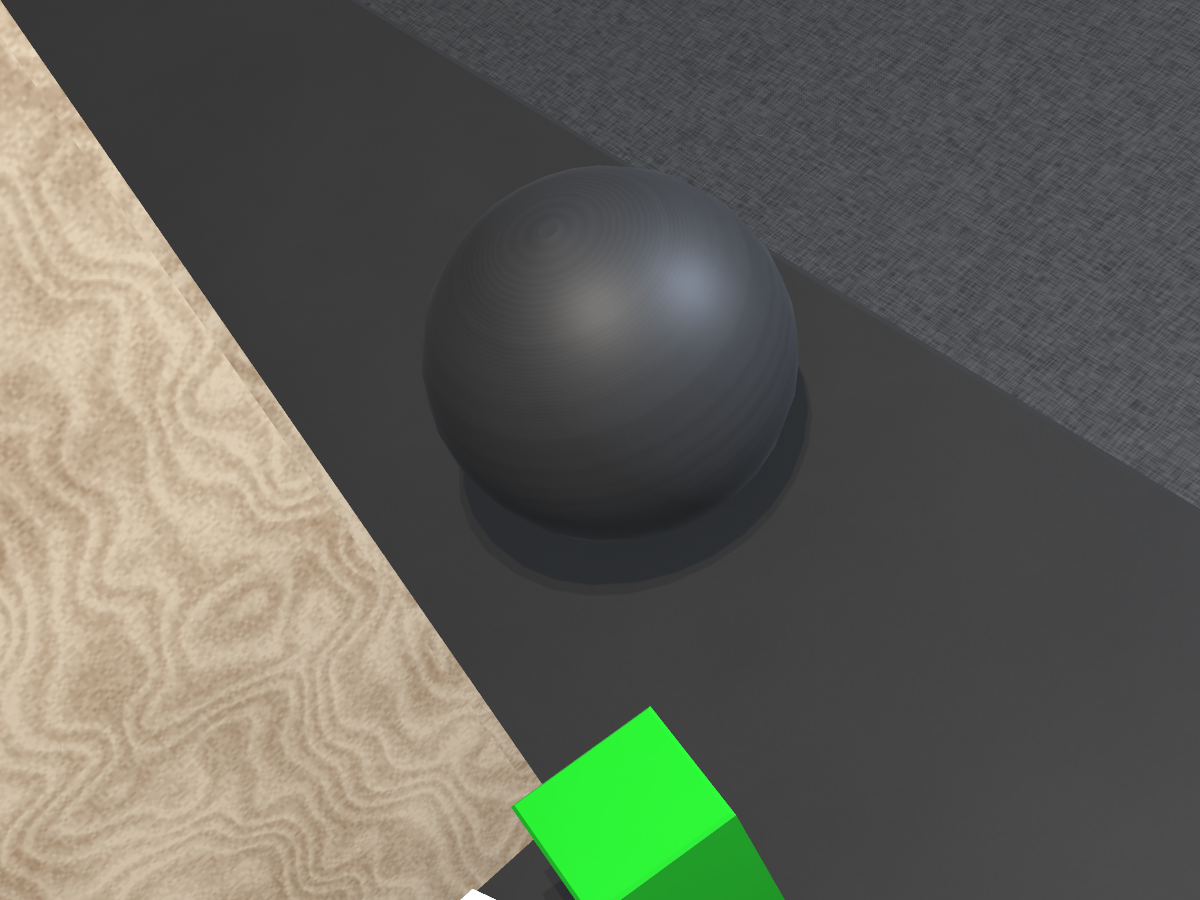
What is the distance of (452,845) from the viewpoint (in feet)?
1.36

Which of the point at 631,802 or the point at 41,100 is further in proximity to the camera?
the point at 631,802

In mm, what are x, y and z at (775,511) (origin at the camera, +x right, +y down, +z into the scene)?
(34, 12, 456)

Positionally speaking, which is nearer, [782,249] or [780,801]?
[780,801]

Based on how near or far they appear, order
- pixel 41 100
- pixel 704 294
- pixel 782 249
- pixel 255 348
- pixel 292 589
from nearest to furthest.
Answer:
pixel 41 100
pixel 292 589
pixel 704 294
pixel 255 348
pixel 782 249

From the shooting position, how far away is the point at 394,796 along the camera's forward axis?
0.40 m

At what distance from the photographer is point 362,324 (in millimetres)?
525

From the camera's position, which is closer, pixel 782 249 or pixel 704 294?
pixel 704 294

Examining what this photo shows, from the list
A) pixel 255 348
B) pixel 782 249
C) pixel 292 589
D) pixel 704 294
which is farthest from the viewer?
pixel 782 249

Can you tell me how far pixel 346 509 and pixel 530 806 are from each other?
0.198 feet

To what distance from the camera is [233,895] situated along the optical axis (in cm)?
38.5

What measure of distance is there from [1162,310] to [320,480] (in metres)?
1.14

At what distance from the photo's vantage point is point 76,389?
1.028 feet

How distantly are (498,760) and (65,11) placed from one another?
314mm

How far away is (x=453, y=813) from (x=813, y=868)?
0.06 metres

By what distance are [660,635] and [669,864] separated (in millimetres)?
82

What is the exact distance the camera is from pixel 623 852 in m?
0.37

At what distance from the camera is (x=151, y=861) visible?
0.37 m

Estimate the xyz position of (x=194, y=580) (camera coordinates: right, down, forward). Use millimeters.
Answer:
(-60, 19, 344)

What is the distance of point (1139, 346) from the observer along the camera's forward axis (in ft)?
4.66

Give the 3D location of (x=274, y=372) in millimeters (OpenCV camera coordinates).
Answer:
(-73, -17, 525)

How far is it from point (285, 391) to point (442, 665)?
13.8 cm

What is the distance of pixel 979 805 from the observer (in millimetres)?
403
